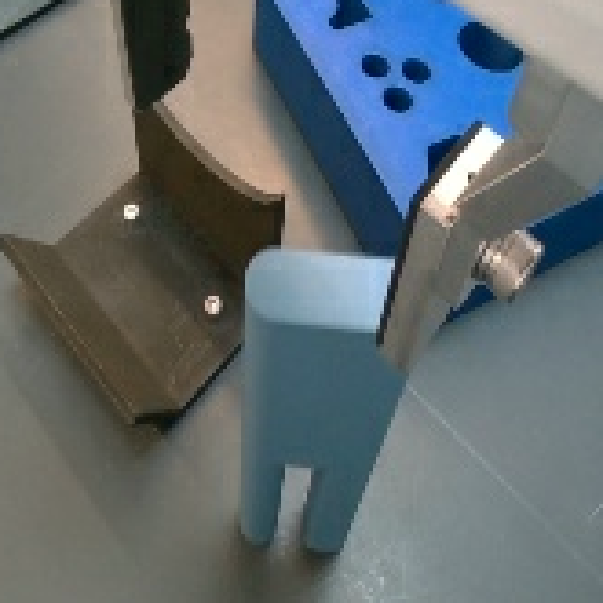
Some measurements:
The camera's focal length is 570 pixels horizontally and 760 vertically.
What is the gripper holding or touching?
Its metal finger is against or very close to the upright light blue piece with a slot at the bottom.
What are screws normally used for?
Fastening parts together
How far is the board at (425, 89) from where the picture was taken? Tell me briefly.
Roughly 369 millimeters.
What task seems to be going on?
The robot seems to be picking up or placing a shaped piece, perhaps to fit it into a matching hole.
